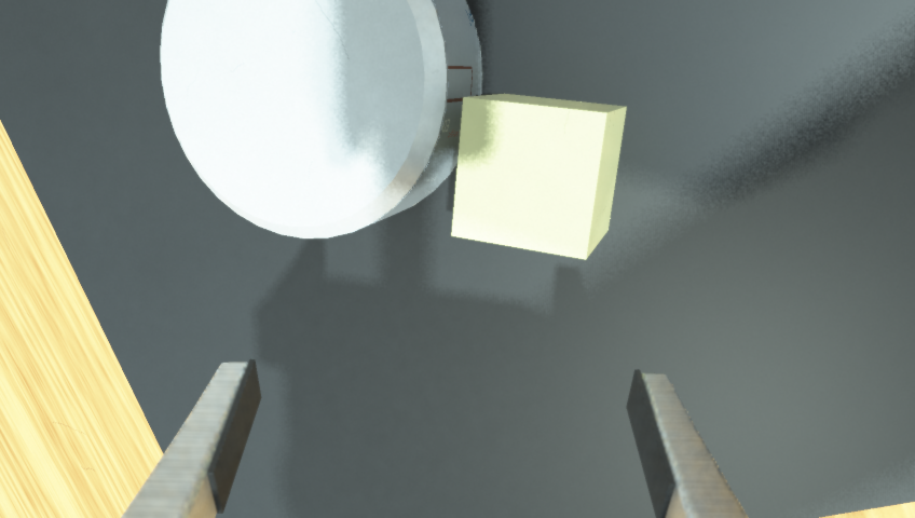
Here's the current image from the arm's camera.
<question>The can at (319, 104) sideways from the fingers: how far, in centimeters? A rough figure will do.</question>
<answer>3 cm to the left.</answer>
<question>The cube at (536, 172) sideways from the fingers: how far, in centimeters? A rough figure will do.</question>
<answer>2 cm to the right.</answer>
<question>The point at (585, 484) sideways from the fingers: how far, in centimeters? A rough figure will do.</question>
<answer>4 cm to the right.</answer>
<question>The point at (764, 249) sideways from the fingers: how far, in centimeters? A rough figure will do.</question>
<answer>8 cm to the right.</answer>
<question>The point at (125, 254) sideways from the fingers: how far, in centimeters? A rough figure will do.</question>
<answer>12 cm to the left.</answer>
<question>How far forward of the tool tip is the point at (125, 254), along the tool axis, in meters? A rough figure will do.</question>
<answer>About 0.12 m.</answer>
